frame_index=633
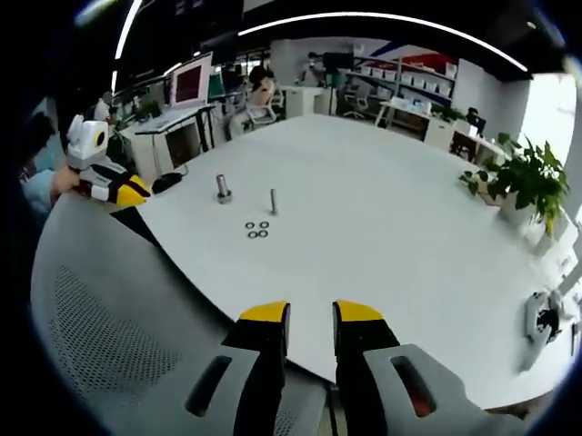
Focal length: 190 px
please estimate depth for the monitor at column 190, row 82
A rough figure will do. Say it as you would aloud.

sixty centimetres

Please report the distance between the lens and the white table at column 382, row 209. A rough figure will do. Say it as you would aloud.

forty-three centimetres

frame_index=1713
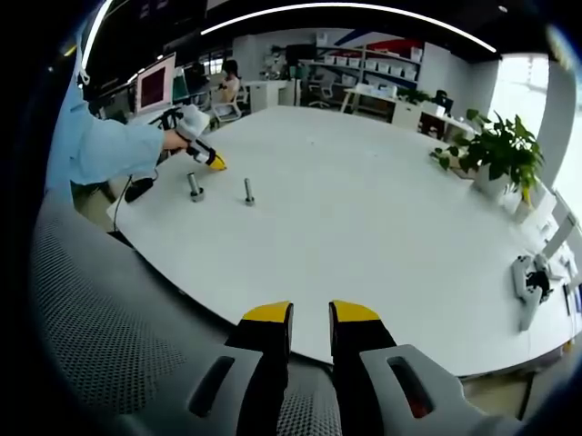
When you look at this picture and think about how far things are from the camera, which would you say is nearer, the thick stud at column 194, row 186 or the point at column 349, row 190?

the thick stud at column 194, row 186

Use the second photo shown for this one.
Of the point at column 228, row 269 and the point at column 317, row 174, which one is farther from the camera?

the point at column 317, row 174

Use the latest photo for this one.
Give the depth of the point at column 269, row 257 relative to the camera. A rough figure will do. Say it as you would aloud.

thirty centimetres

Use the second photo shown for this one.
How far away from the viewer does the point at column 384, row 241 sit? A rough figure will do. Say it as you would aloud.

thirty-three centimetres

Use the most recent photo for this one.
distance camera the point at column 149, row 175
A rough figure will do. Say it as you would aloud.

fifty centimetres

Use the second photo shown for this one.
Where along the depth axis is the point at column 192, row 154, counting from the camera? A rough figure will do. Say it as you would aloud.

forty-one centimetres

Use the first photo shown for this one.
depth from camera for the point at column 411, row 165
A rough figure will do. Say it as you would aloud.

sixty-three centimetres

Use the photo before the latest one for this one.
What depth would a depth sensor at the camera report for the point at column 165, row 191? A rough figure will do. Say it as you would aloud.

forty-seven centimetres

